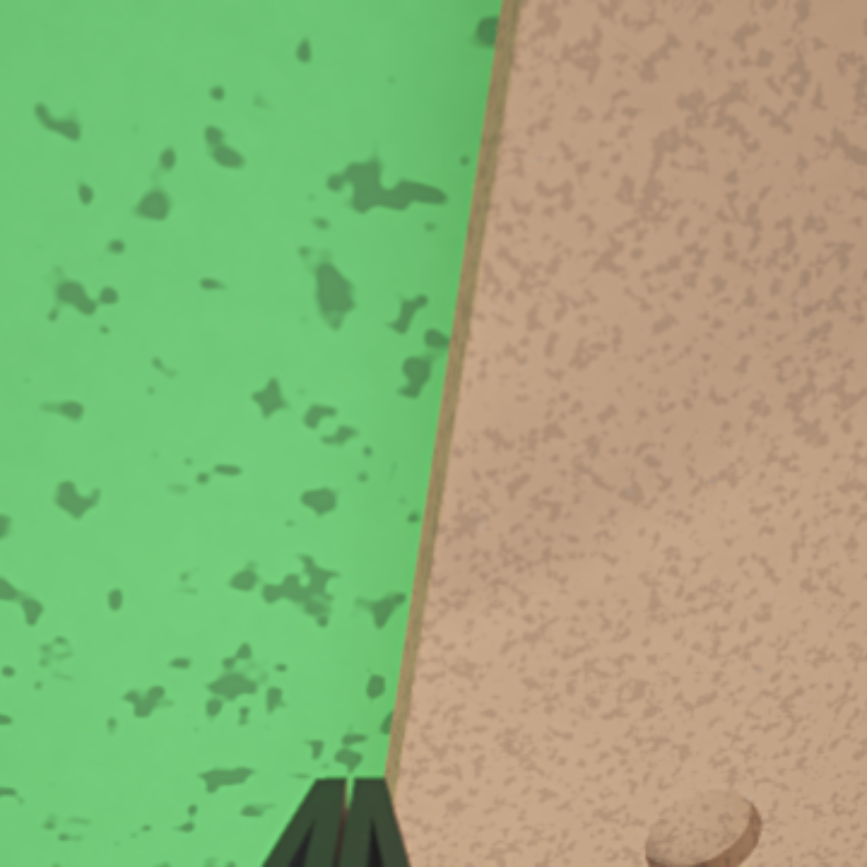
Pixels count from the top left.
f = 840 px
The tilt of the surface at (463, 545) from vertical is 90°.
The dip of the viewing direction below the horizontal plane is 67°.
